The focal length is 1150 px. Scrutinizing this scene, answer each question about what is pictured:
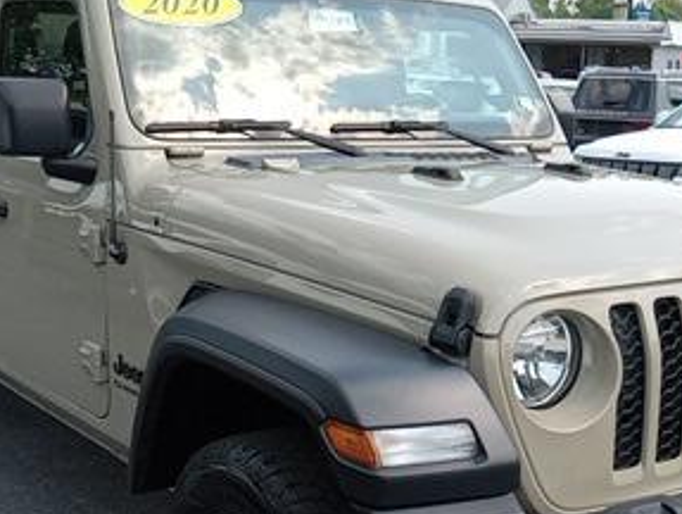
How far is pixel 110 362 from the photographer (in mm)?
3316

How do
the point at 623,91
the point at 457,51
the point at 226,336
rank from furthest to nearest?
1. the point at 623,91
2. the point at 457,51
3. the point at 226,336

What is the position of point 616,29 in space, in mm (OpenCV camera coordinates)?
(9749, -7991, 40775)

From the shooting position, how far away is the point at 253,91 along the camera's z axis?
3480 millimetres

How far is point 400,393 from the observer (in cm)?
213

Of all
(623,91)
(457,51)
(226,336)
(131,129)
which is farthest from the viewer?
(623,91)

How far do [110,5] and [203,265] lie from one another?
3.10 feet

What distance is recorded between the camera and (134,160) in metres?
3.23

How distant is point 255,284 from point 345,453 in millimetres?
678

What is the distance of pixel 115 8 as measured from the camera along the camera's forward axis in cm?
340

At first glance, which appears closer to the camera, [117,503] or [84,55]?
[84,55]

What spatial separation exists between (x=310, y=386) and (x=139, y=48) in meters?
1.49

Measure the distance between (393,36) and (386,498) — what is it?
2.10 metres

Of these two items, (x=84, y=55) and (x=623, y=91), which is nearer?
(x=84, y=55)

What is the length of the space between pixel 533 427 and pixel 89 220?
1.65 meters

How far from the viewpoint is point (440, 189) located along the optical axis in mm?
2958

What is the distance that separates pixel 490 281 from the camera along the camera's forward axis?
2.22 meters

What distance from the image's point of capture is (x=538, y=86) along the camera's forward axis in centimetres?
419

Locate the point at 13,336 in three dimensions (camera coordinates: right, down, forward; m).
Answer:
(-1.09, 0.27, 3.95)

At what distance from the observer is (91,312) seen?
341 cm

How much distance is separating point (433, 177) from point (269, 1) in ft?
2.88

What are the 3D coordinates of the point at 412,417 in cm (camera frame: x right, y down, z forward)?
(13, 29, 210)

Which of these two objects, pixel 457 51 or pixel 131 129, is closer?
pixel 131 129
